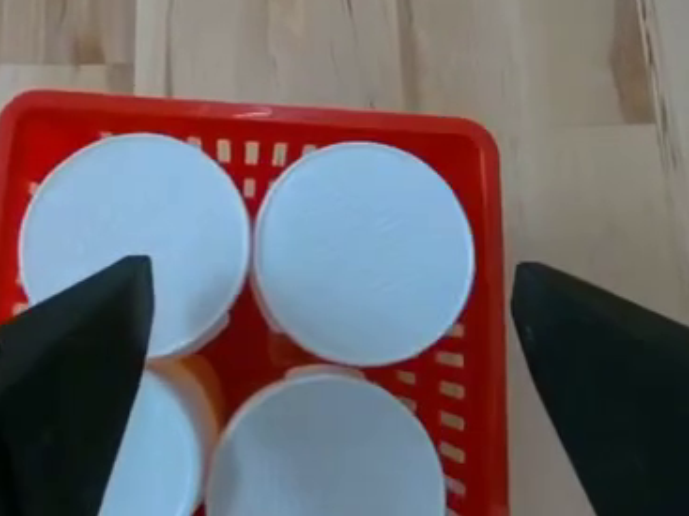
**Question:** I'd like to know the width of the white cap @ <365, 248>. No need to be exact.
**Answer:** 0.04 meters

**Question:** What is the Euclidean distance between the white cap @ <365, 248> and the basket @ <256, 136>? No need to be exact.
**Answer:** 0.04 meters

